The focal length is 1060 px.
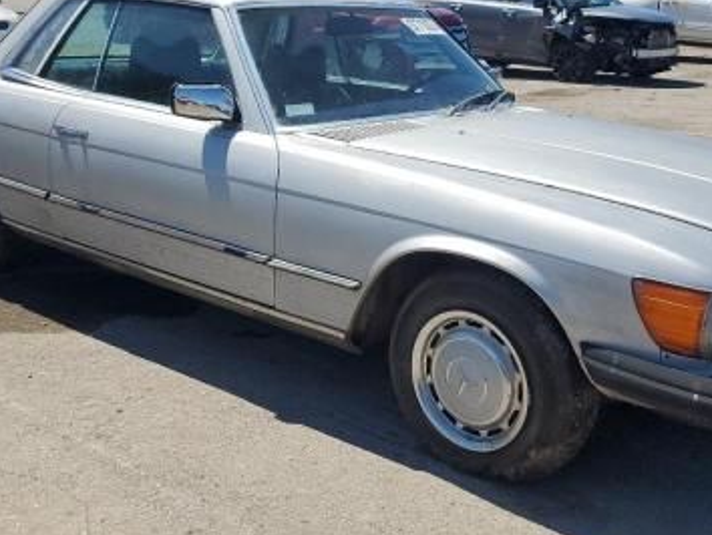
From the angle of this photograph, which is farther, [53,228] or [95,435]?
[53,228]

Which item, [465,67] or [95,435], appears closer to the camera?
[95,435]

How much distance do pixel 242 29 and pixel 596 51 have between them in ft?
43.2

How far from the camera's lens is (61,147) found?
189 inches

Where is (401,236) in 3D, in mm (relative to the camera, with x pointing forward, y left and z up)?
(3552, -152, 105)

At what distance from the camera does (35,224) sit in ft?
16.7

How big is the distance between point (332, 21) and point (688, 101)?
11.4 meters

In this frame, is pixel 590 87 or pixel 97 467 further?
pixel 590 87

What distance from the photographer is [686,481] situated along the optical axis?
3649 mm

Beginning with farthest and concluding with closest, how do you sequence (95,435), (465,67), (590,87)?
(590,87) > (465,67) > (95,435)

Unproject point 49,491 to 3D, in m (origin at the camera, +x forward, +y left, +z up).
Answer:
(3.53, 1.00, -0.73)

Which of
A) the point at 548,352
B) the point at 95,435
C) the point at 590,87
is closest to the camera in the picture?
the point at 548,352

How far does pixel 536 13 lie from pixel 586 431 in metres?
14.2

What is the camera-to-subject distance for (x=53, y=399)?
424 cm

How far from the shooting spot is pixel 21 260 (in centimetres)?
566

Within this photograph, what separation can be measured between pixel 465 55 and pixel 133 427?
2282 mm

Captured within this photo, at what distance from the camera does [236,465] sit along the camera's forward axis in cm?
371

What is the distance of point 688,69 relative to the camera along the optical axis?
20.3 meters

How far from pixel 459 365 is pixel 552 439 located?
1.28 feet

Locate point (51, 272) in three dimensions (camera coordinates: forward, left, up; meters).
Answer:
(5.83, 1.65, -0.02)

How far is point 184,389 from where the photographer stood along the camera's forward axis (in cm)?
434

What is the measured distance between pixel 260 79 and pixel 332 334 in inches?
42.0

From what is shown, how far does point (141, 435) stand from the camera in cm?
393
